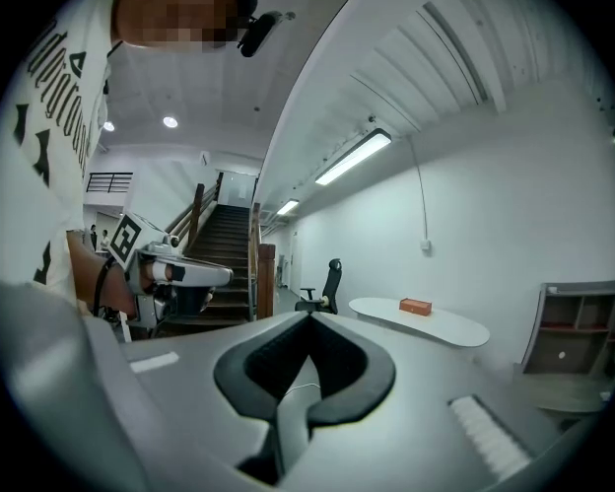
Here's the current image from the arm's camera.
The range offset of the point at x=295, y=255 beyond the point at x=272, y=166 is 2.72 metres.
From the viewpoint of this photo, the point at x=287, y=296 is 4.16 metres away.
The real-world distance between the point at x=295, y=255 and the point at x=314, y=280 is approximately 1.47 metres.
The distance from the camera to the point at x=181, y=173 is 2.02 metres.
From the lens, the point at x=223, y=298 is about 2.12 metres away.
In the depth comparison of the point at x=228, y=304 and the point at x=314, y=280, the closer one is the point at x=228, y=304.
